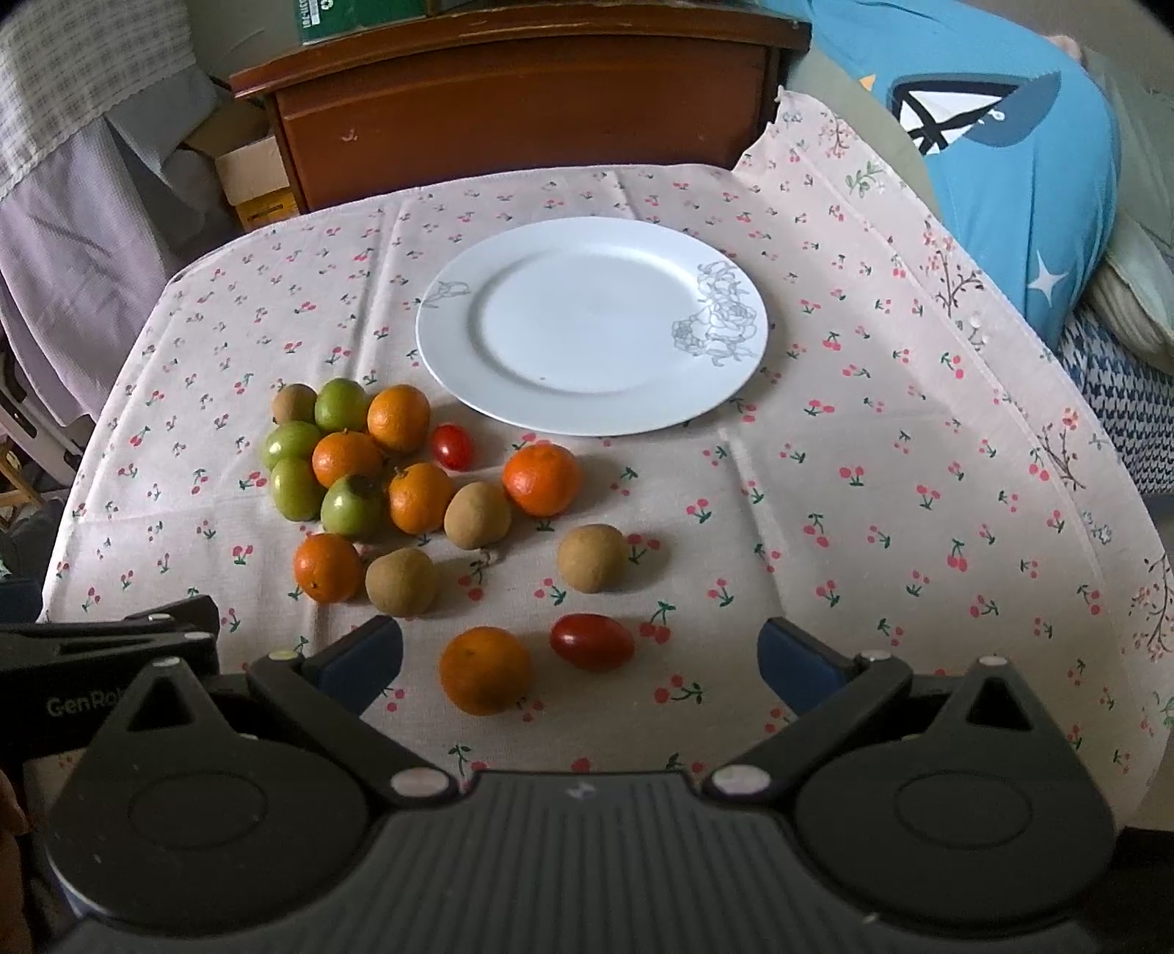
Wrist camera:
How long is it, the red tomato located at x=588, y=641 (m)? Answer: Roughly 0.031 m at its longest.
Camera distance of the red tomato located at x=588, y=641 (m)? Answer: About 0.190 m from the camera.
